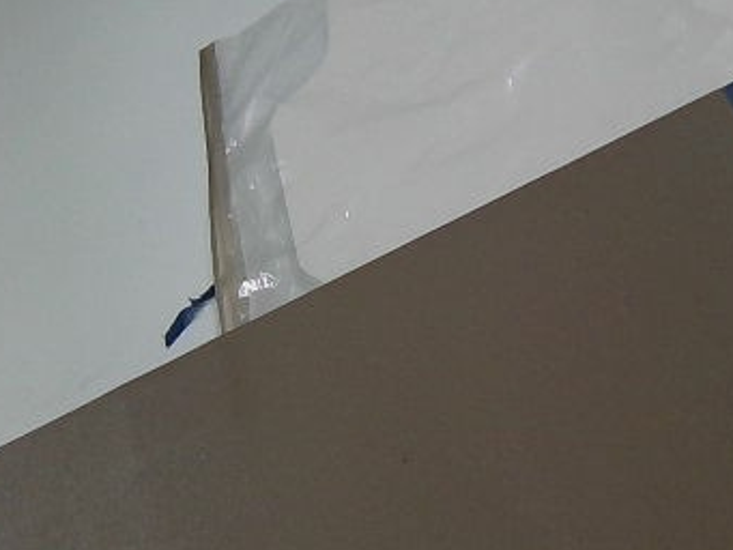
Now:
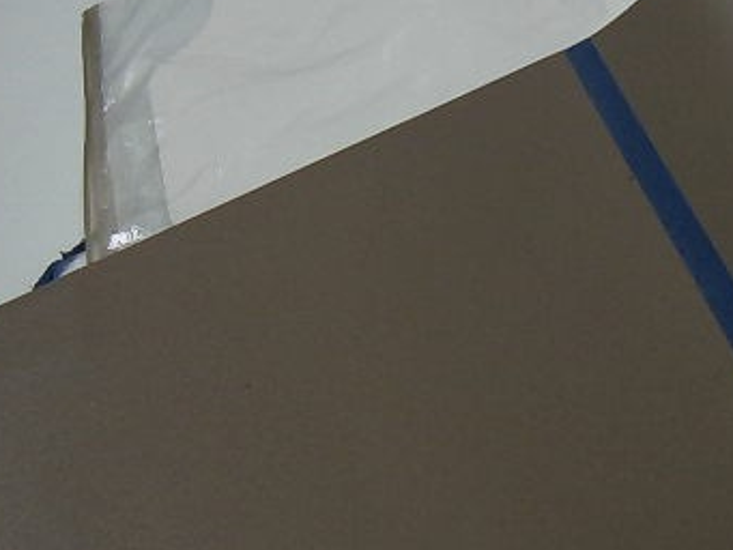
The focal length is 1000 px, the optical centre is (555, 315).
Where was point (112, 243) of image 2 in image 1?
[242, 291]
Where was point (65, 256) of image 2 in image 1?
[194, 303]
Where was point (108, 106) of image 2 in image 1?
[230, 148]
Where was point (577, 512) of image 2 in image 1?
out of view
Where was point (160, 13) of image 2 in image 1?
[276, 50]
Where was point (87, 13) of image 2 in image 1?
[202, 52]
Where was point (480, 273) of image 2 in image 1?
[647, 337]
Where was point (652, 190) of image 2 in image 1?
out of view
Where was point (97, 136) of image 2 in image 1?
[221, 179]
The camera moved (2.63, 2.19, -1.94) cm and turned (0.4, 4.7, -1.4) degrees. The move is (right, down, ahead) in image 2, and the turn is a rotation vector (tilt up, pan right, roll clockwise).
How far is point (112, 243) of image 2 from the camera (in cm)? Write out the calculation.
Match in image 1: (242, 291)
Lens distortion: small
Corrected for the turn = (242, 291) rotated by (-0.4, -4.7, 1.4) degrees = (150, 288)
Parallax in y = 288 - 243 = 45 px
Pixels from centre = 288 - 315 = -27 px
Depth = (focal length * move down - pixels from centre * move ahead) / parallax = (1000 * 2.19 - (-27) * (-1.94)) / 45 = (2190 - 52.38) / 45 = 2137.62 / 45 = 47.5 cm
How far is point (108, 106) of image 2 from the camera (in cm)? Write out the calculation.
Match in image 1: (230, 148)
Lens distortion: small
Corrected for the turn = (230, 148) rotated by (-0.4, -4.7, 1.4) degrees = (141, 141)
Parallax in y = 141 - 106 = 35 px
Pixels from centre = 141 - 315 = -174 px
Depth = (focal length * move down - pixels from centre * move ahead) / parallax = (1000 * 2.19 - (-174) * (-1.94)) / 35 = (2190 - 337.56) / 35 = 1852.44 / 35 = 52.9 cm
